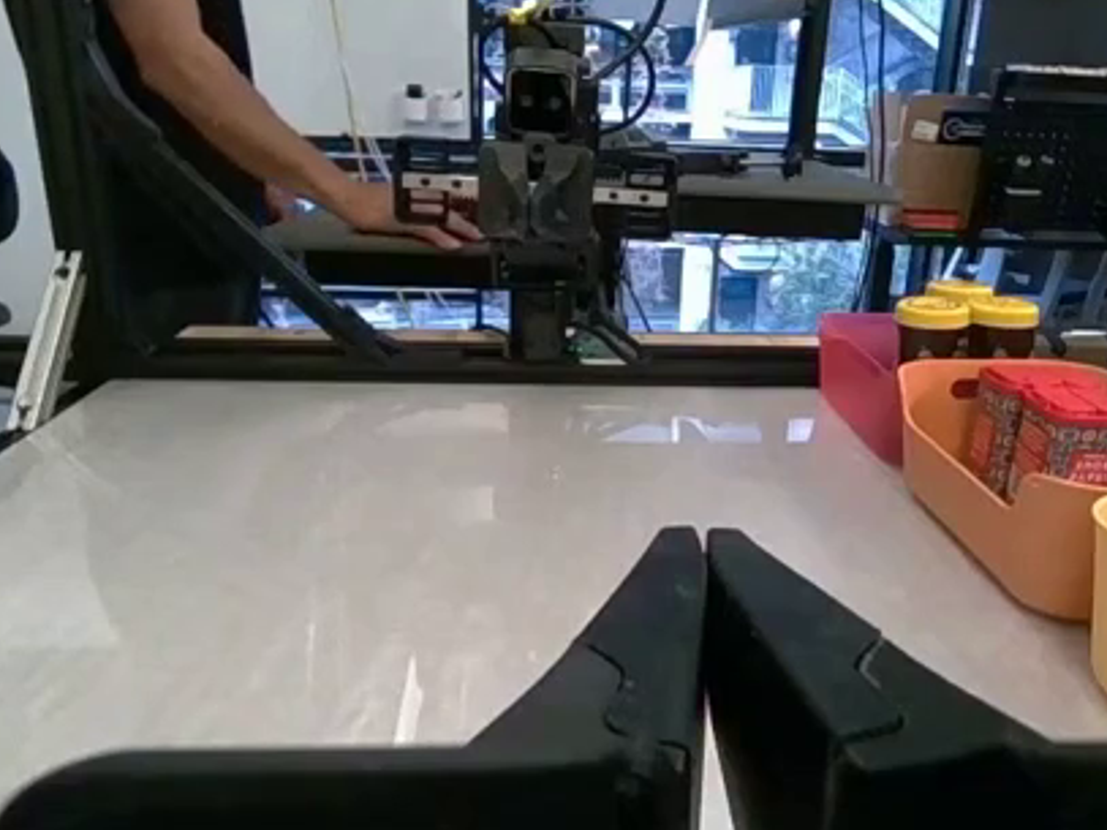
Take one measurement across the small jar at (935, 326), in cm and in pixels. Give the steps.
True size: about 4.9 cm
Edges: (897, 331), (970, 323)
Apparent size = sqrt((970 - 897)^2 + (331 - 323)^2) = 73 px
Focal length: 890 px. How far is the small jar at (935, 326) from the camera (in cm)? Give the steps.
Distance from the camera = focal length * true size / apparent size = 890 * 4.9 / 73 = 59.7 cm
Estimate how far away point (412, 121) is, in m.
3.00
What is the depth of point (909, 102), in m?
2.41
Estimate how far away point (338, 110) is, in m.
3.00
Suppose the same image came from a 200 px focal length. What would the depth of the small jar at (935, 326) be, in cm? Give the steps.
Distance from the camera = focal length * true size / apparent size = 200 * 4.9 / 73 = 13.4 cm
